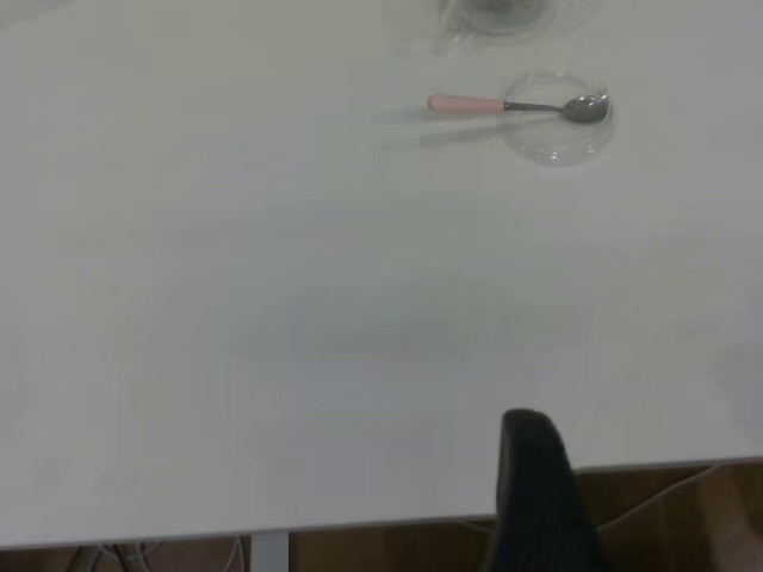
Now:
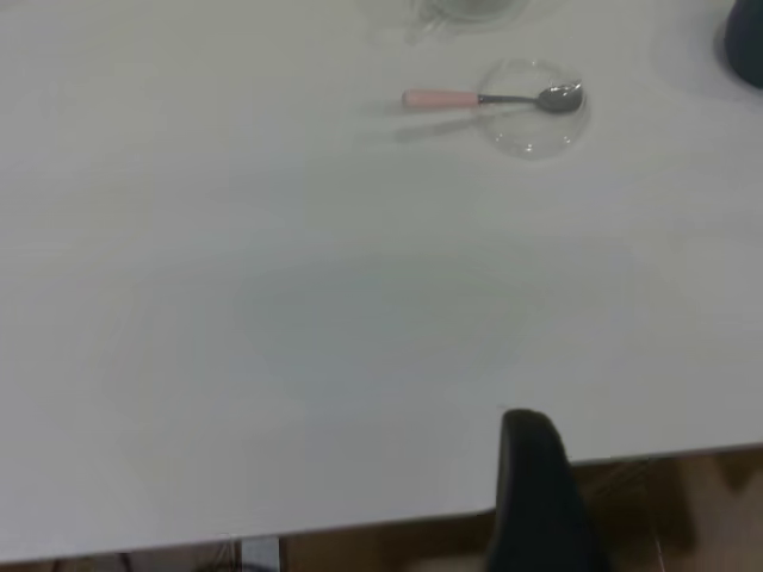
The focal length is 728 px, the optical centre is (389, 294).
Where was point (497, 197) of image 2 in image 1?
[521, 202]
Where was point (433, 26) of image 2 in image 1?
[460, 37]
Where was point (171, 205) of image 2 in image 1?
[193, 202]
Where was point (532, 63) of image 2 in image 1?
[558, 74]
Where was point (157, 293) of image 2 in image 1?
[176, 287]
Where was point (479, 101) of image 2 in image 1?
[505, 108]
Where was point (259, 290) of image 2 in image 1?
[277, 287]
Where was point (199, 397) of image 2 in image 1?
[212, 391]
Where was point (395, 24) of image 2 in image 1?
[422, 34]
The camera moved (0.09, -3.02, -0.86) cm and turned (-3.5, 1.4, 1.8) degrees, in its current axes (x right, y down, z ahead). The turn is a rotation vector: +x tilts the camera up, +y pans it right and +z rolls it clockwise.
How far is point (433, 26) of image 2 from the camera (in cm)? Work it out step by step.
In image 1: (460, 37)
Lens distortion: small
Corrected for the turn = (460, 37) rotated by (3.5, -1.4, -1.8) degrees = (435, -15)
Disparity in y = -15 - 26 = -41 px
Pixels from centre = -15 - 294 = -309 px
Depth = (focal length * move down - pixels from centre * move ahead) / disparity = (728 * (-3.02) - (-309) * (-0.86)) / (-41) = (-2198.56 - 265.74) / (-41) = -2464.3 / (-41) = 60.1 cm
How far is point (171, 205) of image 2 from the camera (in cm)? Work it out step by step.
In image 1: (193, 202)
Lens distortion: small
Corrected for the turn = (193, 202) rotated by (3.5, -1.4, -1.8) degrees = (168, 162)
Disparity in y = 162 - 205 = -43 px
Pixels from centre = 162 - 294 = -132 px
Depth = (focal length * move down - pixels from centre * move ahead) / disparity = (728 * (-3.02) - (-132) * (-0.86)) / (-43) = (-2198.56 - 113.52) / (-43) = -2312.08 / (-43) = 53.8 cm
